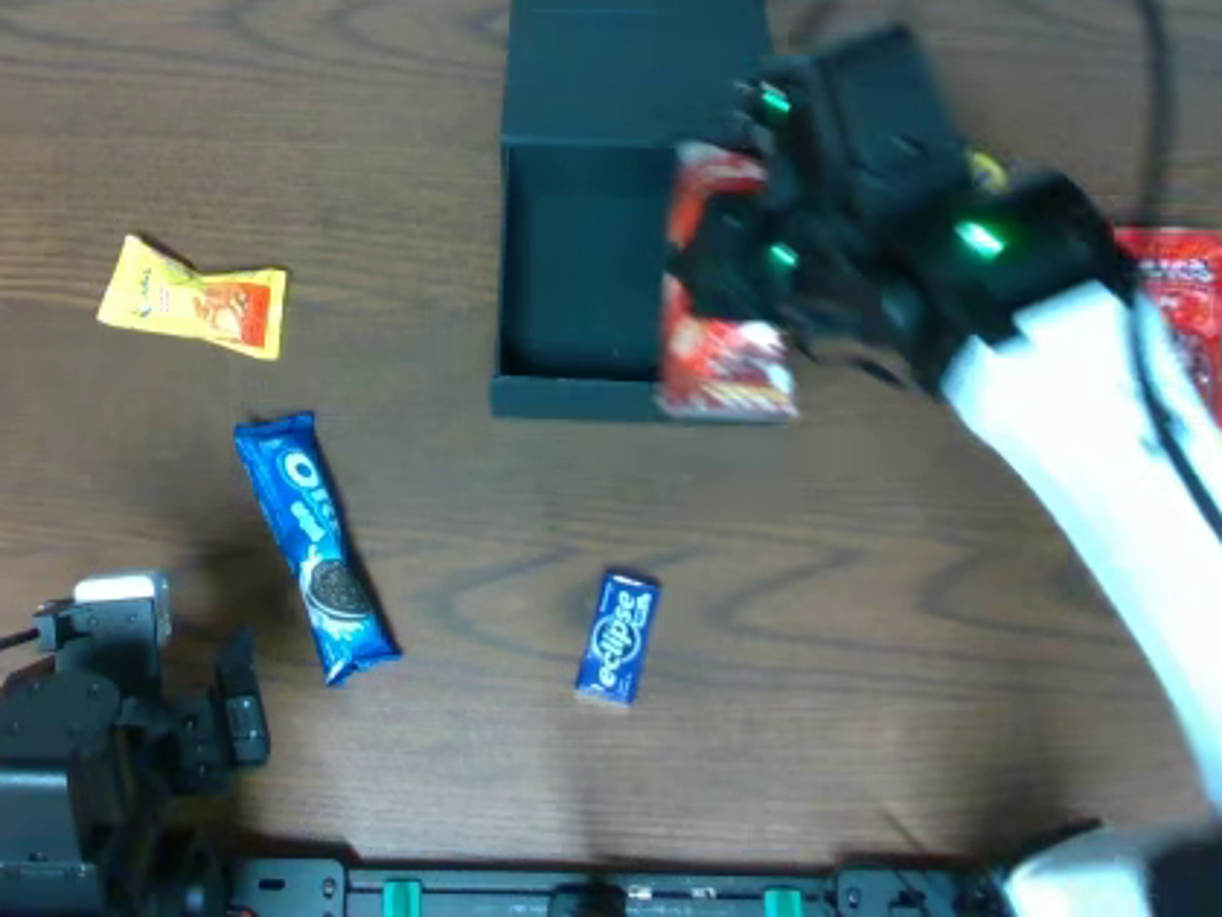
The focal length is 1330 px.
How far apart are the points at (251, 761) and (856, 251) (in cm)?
44.3
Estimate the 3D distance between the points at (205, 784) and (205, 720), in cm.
4.5
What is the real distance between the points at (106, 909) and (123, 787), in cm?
5.2
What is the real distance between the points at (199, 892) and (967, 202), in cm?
51.8
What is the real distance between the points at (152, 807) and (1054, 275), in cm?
48.4
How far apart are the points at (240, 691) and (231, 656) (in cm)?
2.0
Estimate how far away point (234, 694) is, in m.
0.728
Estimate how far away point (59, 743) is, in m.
0.574
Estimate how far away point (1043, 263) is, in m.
0.468
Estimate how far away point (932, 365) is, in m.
0.494
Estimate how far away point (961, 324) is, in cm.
46.0
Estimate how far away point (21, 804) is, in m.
0.564
